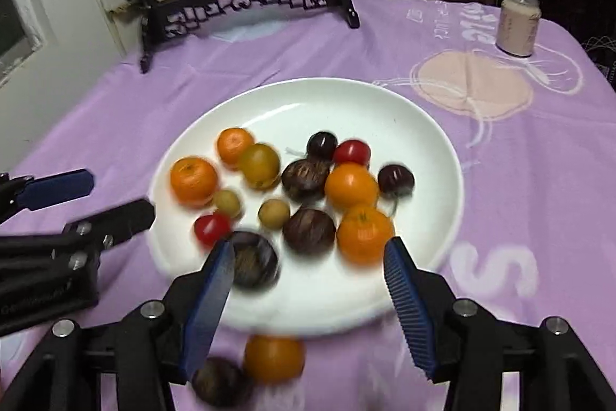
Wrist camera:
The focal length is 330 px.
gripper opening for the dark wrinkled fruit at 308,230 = 4 cm
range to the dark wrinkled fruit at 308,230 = 22 cm
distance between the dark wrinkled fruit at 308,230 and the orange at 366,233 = 4 cm
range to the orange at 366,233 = 21 cm
